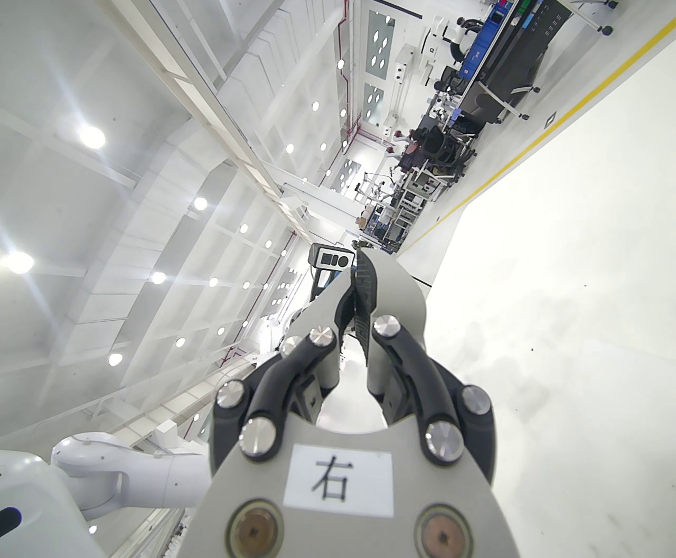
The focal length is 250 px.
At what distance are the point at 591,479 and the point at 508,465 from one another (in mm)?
82

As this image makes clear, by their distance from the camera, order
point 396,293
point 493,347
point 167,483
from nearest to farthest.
point 396,293 → point 493,347 → point 167,483

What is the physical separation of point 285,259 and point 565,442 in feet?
24.775

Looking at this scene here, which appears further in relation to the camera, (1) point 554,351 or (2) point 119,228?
(2) point 119,228

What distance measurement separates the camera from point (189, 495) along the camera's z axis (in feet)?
1.413

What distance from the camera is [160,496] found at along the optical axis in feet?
1.359

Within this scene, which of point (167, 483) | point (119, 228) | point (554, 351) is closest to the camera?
point (554, 351)

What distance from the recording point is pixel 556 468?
0.176m

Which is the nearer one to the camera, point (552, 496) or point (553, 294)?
point (552, 496)

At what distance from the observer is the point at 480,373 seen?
326mm

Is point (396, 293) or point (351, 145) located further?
point (351, 145)

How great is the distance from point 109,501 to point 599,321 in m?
0.763

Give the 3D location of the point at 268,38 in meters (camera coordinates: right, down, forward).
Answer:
(-1.167, -3.687, 4.021)

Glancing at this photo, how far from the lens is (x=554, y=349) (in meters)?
0.235

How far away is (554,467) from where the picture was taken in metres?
0.178

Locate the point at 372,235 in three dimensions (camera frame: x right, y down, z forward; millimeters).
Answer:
(830, -628, 6165)

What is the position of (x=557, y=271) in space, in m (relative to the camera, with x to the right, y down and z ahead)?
(0.251, 0.012, 0.277)

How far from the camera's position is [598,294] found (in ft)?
0.707

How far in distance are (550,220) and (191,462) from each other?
752 mm

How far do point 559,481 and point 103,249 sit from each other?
4.625m

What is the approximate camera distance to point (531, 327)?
279mm

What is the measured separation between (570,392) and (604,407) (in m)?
0.032

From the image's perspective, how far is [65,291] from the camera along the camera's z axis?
10.701ft
